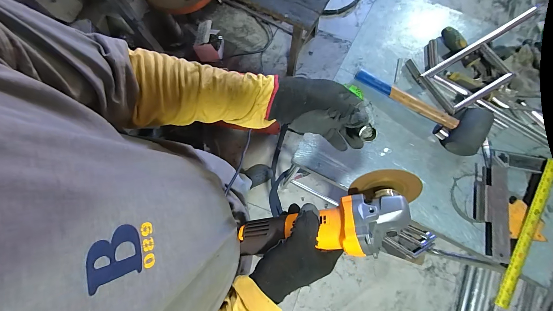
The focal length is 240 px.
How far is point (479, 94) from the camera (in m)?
0.55
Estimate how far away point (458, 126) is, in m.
0.54
